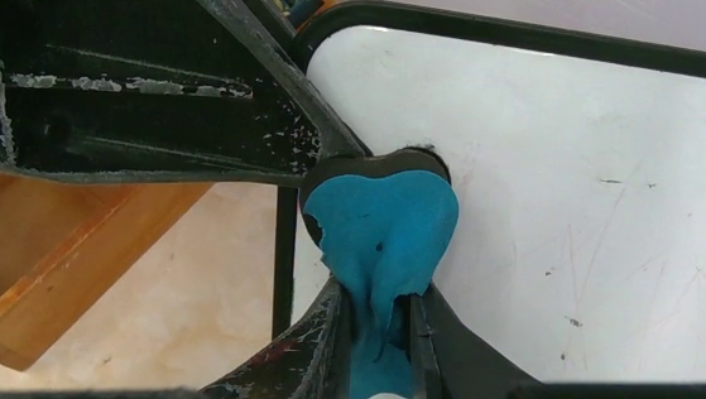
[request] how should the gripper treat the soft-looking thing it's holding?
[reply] Hold it firmly but don't over-squeeze, since it already looks creased and torn.
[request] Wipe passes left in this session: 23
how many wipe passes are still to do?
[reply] There are 23 wipe passes left to do.
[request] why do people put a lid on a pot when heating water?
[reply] The lid traps heat and steam, so the water boils sooner.
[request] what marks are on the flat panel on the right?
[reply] Faint scratches and small dark specks
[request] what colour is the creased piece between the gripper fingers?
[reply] Blue, slightly teal
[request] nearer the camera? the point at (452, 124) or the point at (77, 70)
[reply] the point at (77, 70)
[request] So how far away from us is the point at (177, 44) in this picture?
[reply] ~4.4 inches
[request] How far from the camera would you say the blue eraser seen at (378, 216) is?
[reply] ~4.7 inches
